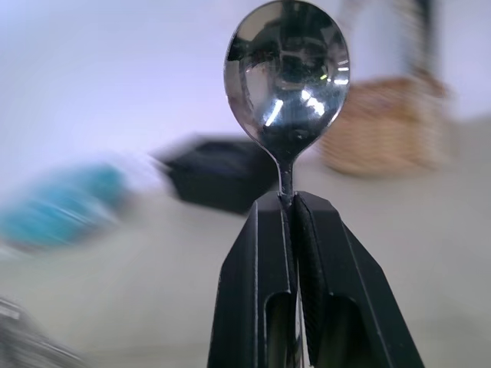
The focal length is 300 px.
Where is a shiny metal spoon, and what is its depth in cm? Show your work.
Pixel: (287, 61)
Endpoints: (224, 66), (331, 122)
Apparent size = √((331 − 224)² + (122 − 66)²) = 121 px
Real size ≈ 4.3 cm
Depth = focal length × real size ÷ apparent size = 300 × 4.3 ÷ 121 = 10.7 cm
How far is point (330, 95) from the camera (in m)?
0.11
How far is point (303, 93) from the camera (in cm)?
10.6
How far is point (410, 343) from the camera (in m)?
0.06
